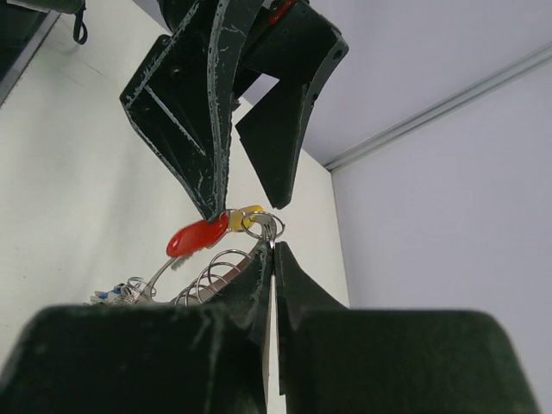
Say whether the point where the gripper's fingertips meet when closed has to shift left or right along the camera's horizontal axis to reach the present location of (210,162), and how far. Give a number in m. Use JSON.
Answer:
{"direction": "left", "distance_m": 0.034}

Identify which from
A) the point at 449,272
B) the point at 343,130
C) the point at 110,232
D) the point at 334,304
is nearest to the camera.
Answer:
the point at 334,304

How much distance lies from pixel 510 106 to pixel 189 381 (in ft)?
3.02

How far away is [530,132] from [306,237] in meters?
0.52

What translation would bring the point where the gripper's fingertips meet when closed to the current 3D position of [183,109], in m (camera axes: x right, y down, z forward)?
(-0.049, -0.071, 0.031)

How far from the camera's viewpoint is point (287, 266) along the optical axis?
0.365 ft

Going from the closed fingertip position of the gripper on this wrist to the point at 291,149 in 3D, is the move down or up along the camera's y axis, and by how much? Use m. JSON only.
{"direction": "up", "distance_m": 0.059}

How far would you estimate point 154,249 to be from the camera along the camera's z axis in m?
0.42

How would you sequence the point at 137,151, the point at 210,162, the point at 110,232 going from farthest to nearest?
the point at 137,151 → the point at 110,232 → the point at 210,162

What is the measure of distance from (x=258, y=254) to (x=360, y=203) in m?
0.81

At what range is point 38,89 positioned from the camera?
1.253ft

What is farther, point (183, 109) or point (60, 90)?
point (60, 90)

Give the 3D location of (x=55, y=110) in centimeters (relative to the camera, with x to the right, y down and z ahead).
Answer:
(-25.9, -11.5, 38.8)

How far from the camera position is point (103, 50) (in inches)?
18.99

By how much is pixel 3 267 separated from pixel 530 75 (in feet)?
3.24

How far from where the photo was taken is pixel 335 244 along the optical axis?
835 millimetres

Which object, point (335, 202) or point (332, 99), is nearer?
point (332, 99)

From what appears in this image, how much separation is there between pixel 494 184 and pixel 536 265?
0.18 meters

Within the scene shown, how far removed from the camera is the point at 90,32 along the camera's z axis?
1.562 feet

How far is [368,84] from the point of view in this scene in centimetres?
79.8

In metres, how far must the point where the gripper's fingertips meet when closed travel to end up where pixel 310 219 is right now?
0.64

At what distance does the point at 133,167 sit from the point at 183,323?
0.46 meters

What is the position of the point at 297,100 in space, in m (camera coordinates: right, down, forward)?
(0.013, -0.074, 0.228)

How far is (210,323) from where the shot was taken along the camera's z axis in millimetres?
34

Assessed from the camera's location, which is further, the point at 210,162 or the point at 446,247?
the point at 446,247

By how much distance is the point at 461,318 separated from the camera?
0.03 metres

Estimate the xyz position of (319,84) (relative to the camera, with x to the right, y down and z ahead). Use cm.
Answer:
(2.9, -8.6, 22.9)
